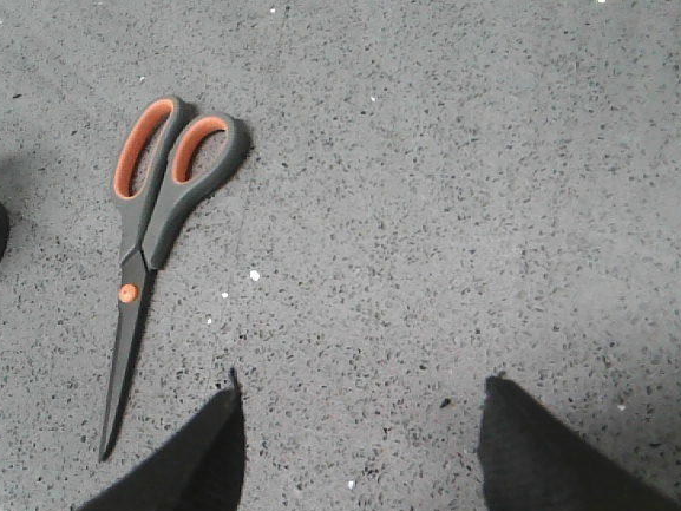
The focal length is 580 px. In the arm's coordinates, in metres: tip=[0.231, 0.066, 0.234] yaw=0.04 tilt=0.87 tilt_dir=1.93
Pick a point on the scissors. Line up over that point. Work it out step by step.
Scissors: pixel (156, 210)
Spot straight below the gripper: (482, 483)
Gap right in the image ≈ -0.154 m
Gap up in the image ≈ 0.146 m
Image right, in the arm's axes = (cos(yaw), sin(yaw)) = (cos(0.04), sin(0.04)) = (0.999, 0.040)
Image up, in the arm's axes = (-sin(yaw), cos(yaw)) = (-0.040, 0.999)
Move = gap right * image right + gap up * image up = -0.154 * (0.999, 0.040) + 0.146 * (-0.040, 0.999) = (-0.160, 0.140) m
Goal = tip + move = (0.231, 0.066) + (-0.160, 0.140) = (0.071, 0.206) m
Length of the move = sqrt((-0.160)^2 + 0.140^2) = 0.213 m
Lined up before moving (within 0.02 m)? 0.213 >= 0.02, so no
